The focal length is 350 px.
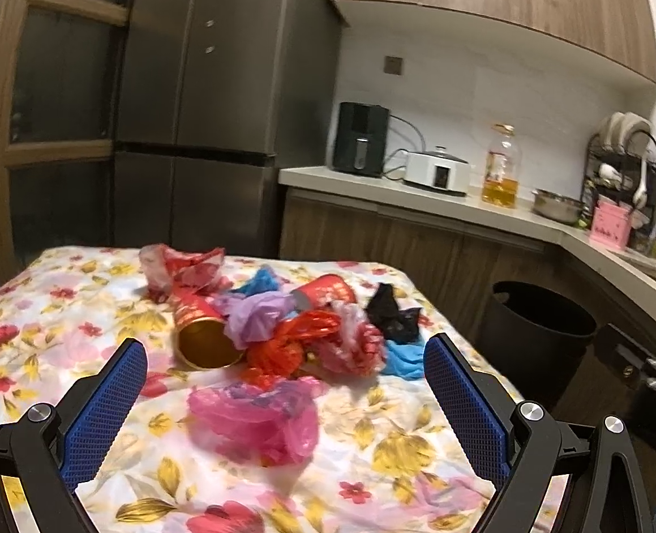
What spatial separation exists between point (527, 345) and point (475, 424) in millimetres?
462

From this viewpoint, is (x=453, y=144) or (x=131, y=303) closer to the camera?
(x=131, y=303)

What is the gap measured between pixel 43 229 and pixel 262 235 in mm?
876

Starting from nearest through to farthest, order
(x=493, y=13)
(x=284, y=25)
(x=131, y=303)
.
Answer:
(x=131, y=303) → (x=284, y=25) → (x=493, y=13)

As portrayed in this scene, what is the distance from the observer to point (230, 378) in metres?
0.344

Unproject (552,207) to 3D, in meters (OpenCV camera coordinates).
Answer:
(0.960, -0.229, 1.218)

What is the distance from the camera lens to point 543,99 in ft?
4.187

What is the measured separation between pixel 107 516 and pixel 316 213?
3.500 feet

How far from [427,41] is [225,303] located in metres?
1.591

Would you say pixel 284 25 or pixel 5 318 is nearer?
pixel 5 318

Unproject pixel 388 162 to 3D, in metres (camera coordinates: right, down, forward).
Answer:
(0.270, -0.446, 1.438)

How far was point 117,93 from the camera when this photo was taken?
3.583 feet

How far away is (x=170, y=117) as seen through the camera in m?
1.040

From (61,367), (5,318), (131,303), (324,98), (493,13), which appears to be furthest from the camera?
(324,98)

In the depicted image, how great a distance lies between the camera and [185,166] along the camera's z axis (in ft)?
3.538

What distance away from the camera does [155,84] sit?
40.05 inches

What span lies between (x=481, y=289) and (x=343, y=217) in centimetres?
53.0

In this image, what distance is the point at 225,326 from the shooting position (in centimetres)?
33.8

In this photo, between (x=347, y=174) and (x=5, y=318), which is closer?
(x=5, y=318)

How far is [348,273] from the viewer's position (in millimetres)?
756

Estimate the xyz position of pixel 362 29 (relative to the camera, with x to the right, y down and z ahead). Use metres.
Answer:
(0.205, -1.145, 1.397)

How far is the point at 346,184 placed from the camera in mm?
1087

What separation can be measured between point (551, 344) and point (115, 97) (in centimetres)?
160.3
